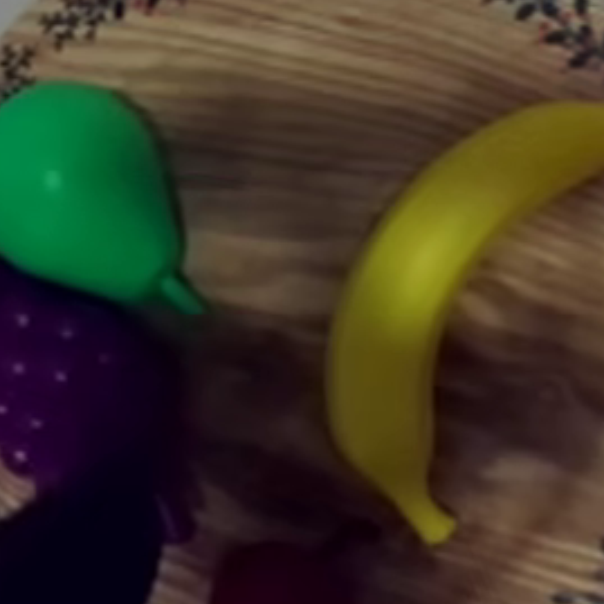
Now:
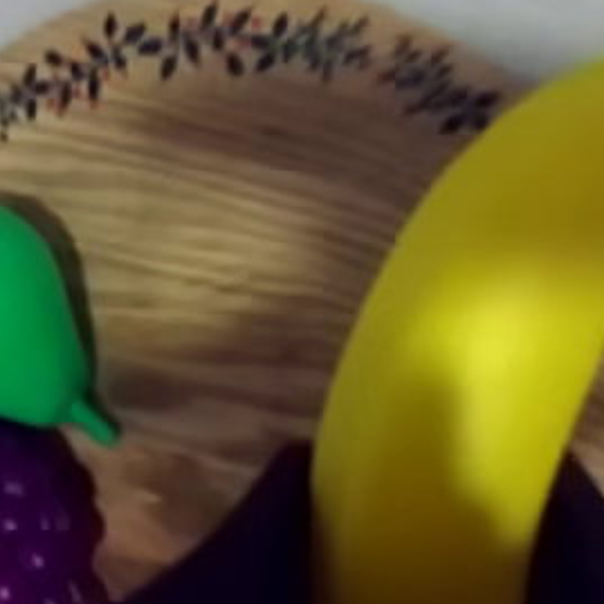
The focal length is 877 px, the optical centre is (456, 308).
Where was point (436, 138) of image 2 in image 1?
[511, 23]
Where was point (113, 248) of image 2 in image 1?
[201, 135]
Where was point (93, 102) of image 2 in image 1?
[180, 0]
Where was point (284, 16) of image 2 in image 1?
out of view
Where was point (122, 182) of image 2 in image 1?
[210, 74]
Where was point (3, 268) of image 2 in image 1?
[104, 138]
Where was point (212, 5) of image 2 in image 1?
out of view
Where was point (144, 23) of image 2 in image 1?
out of view
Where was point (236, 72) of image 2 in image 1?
out of view
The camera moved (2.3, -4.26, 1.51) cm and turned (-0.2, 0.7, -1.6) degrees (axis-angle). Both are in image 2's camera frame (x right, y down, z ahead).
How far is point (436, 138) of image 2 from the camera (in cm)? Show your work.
In image 1: (511, 23)
Lens distortion: too large to triangulate
Depth ≈ 26.0 cm
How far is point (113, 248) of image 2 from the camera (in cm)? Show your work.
In image 1: (201, 135)
Lens distortion: too large to triangulate
Depth ≈ 26.7 cm
